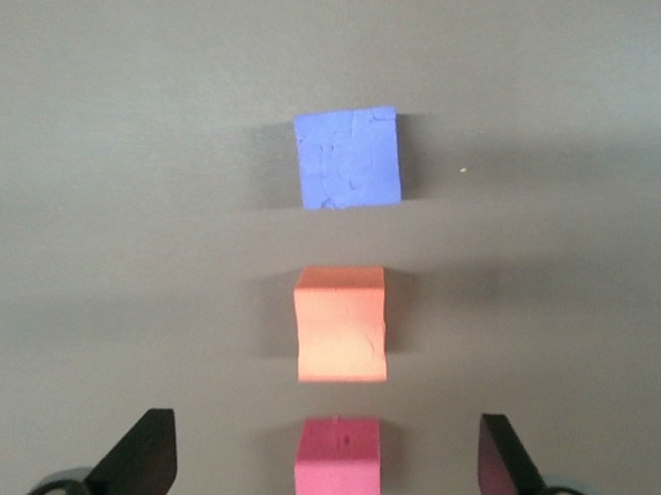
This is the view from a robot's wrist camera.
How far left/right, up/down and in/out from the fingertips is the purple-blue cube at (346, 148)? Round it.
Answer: right 0 centimetres; up 11 centimetres; forward 16 centimetres
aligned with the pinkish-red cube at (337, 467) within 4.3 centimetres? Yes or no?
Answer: no
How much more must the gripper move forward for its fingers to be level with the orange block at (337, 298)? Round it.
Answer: 18 centimetres
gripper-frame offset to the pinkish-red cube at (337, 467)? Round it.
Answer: left 1 centimetre; down 11 centimetres; forward 19 centimetres
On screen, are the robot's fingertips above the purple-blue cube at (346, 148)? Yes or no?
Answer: no
